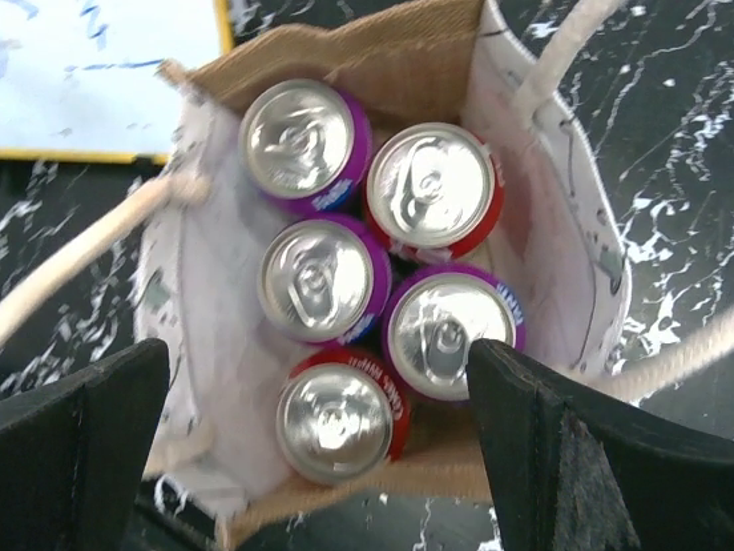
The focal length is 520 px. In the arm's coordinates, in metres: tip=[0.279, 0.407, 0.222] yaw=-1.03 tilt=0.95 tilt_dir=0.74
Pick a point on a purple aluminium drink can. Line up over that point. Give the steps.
Purple aluminium drink can: pixel (306, 135)
Going straight down, the gripper lands at: (376, 335)
Gap right in the picture ≈ -0.029 m
Gap up in the picture ≈ 0.091 m
Picture right, in the arm's axes = (cos(yaw), sin(yaw)) = (cos(-1.03), sin(-1.03)) = (0.515, -0.857)
Picture up, in the arm's axes = (-sin(yaw), cos(yaw)) = (0.857, 0.515)
Move = gap right · picture right + gap up · picture up = -0.029 · (0.515, -0.857) + 0.091 · (0.857, 0.515) = (0.063, 0.072) m
Target = tip + move = (0.279, 0.407) + (0.063, 0.072) = (0.342, 0.479) m
Distance to move = √(0.063² + 0.072²) = 0.096 m
Lined up already (within 0.02 m)? 0.096 ≥ 0.02, so no
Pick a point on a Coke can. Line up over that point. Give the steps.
Coke can: pixel (435, 192)
Going straight down, the gripper lands at: (376, 335)
Gap right in the picture ≈ 0.027 m
Gap up in the picture ≈ 0.063 m
Picture right, in the arm's axes = (cos(yaw), sin(yaw)) = (cos(-1.03), sin(-1.03)) = (0.515, -0.857)
Picture up, in the arm's axes = (-sin(yaw), cos(yaw)) = (0.857, 0.515)
Move = gap right · picture right + gap up · picture up = 0.027 · (0.515, -0.857) + 0.063 · (0.857, 0.515) = (0.068, 0.009) m
Target = tip + move = (0.279, 0.407) + (0.068, 0.009) = (0.347, 0.416) m
Distance to move = √(0.068² + 0.009²) = 0.069 m
Lined up already (within 0.02 m)? 0.069 ≥ 0.02, so no
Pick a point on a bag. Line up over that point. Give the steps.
Bag: pixel (439, 57)
Going straight down, the gripper lands at: (376, 335)
Gap right in the picture ≈ 0.030 m
Gap up in the picture ≈ 0.121 m
Picture right, in the arm's axes = (cos(yaw), sin(yaw)) = (cos(-1.03), sin(-1.03)) = (0.515, -0.857)
Picture up, in the arm's axes = (-sin(yaw), cos(yaw)) = (0.857, 0.515)
Move = gap right · picture right + gap up · picture up = 0.030 · (0.515, -0.857) + 0.121 · (0.857, 0.515) = (0.119, 0.037) m
Target = tip + move = (0.279, 0.407) + (0.119, 0.037) = (0.398, 0.444) m
Distance to move = √(0.119² + 0.037²) = 0.125 m
Lined up already (within 0.02 m)? 0.125 ≥ 0.02, so no
